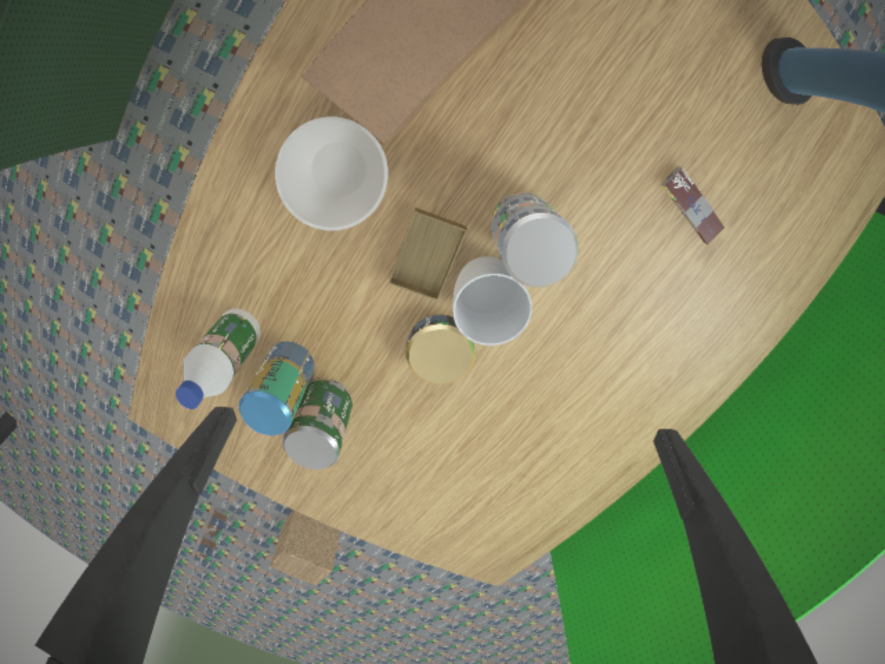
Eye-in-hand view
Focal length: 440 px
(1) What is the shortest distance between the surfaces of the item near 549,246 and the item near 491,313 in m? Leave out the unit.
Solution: 0.007
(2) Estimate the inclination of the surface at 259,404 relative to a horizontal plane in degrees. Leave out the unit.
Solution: 1
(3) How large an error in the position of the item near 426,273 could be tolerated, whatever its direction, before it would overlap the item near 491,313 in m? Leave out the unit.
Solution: 0.011
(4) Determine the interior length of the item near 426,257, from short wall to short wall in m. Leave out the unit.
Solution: 0.088
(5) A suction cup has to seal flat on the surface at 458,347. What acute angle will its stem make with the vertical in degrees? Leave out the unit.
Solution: 0
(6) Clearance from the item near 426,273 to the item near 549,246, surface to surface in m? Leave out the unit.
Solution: 0.027
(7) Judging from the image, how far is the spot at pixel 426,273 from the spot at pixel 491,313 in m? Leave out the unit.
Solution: 0.093
